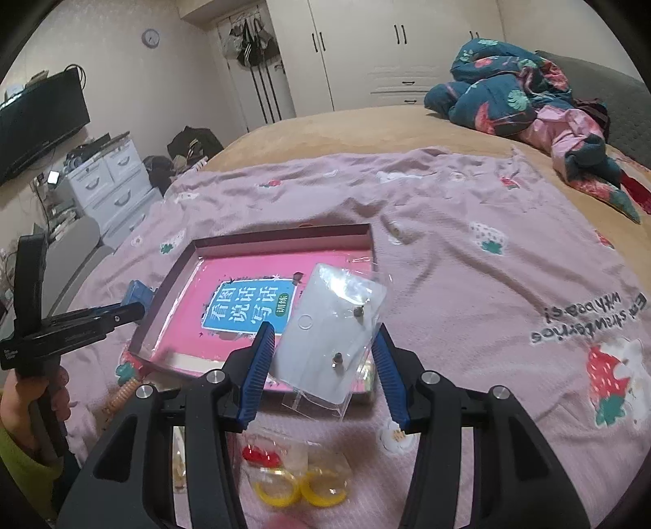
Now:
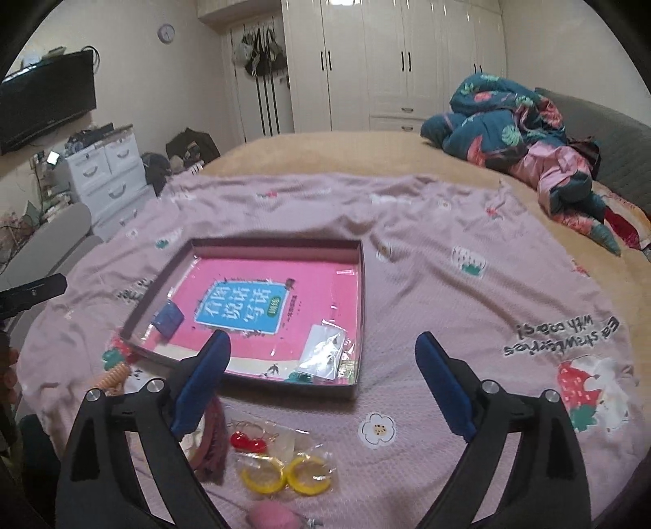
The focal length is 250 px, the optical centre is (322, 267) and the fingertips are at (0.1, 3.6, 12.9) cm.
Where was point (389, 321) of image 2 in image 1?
[407, 312]
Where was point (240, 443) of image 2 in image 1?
[252, 457]
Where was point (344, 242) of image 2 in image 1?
[353, 227]
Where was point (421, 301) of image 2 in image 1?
[440, 287]
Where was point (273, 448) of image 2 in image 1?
[287, 461]
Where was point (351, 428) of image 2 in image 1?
[368, 435]
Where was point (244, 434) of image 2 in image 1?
[256, 447]
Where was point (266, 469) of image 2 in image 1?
[279, 483]
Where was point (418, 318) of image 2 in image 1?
[437, 306]
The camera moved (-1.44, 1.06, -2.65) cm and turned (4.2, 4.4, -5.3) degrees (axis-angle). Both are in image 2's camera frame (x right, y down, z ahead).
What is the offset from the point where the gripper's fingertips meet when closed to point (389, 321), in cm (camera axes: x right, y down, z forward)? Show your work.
Same point in image 1: (407, 312)
Lens distortion: small
Without the rotation = (407, 312) rotated by (-4.2, -4.4, 5.3) degrees = (382, 337)
Parallax in y = 337 - 321 = 16 px
Pixels from centre = 337 - 267 = 70 px
Depth = (focal length * move down - pixels from centre * move ahead) / parallax = (250 * 1.06 - 70 * (-2.65)) / 16 = (265 - (-185.5)) / 16 = 450.5 / 16 = 28.2 cm
Right of the camera ≈ 7.9 cm
Down from the camera ≈ 6.3 cm
From the fingertips = (right, down, depth) - fingertips = (7.9, 6.3, 28.2) - (0.1, 3.6, 12.9) = (7.8, 2.7, 15.3) cm
Is that point where the fingertips would close? no
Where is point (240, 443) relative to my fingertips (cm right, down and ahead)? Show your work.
Same point in image 1: (252, 457)
Lens distortion: too large to triangulate
Depth ≈ 16.8 cm
Right of the camera ≈ -7.2 cm
Down from the camera ≈ 15.2 cm
From the fingertips = (right, down, depth) - fingertips = (-7.2, 15.2, 16.8) - (0.1, 3.6, 12.9) = (-7.3, 11.6, 3.9) cm
Is that point where the fingertips would close? no
